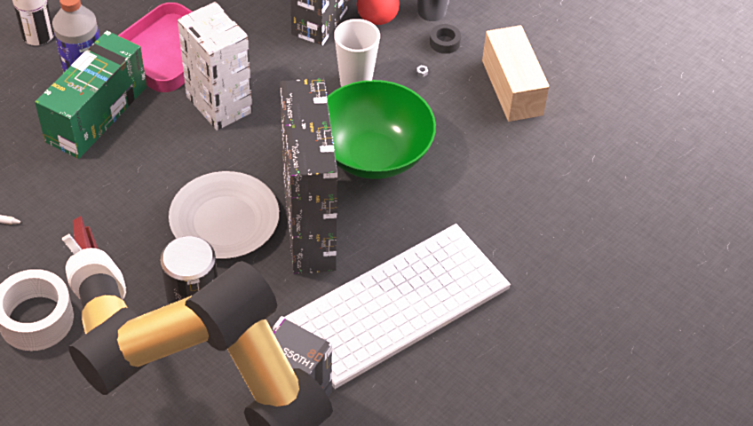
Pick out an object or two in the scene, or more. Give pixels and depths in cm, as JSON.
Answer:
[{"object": "box", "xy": [216, 65], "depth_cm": 197.6}]

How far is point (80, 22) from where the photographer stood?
2.044 metres

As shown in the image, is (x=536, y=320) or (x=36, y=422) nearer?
(x=36, y=422)

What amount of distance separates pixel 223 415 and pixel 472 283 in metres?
0.402

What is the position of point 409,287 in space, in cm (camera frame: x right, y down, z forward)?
(4.7, 10.5, 189.4)

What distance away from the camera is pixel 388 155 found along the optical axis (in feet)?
6.757

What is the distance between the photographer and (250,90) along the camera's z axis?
6.787 feet

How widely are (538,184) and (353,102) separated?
1.029 ft

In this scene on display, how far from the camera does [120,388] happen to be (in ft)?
5.900

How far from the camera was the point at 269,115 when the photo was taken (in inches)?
82.96

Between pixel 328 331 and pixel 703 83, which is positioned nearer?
pixel 328 331

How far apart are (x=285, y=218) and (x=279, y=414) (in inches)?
20.07

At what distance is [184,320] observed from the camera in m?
1.494

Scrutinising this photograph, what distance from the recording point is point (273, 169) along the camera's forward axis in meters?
2.041

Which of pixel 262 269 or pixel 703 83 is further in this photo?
pixel 703 83

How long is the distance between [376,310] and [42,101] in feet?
1.946

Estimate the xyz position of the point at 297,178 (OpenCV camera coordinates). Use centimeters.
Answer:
(-10.4, -4.5, 175.0)

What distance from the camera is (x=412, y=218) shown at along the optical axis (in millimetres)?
1991
